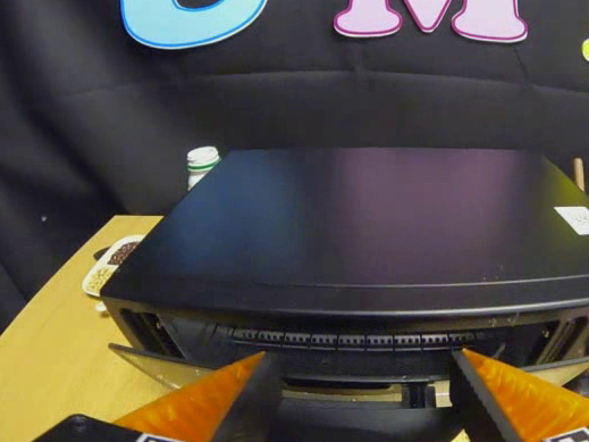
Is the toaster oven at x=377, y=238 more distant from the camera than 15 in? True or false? False.
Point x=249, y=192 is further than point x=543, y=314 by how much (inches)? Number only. 5.2
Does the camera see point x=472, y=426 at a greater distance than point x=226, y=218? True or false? False.
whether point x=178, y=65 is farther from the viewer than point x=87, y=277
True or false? True.
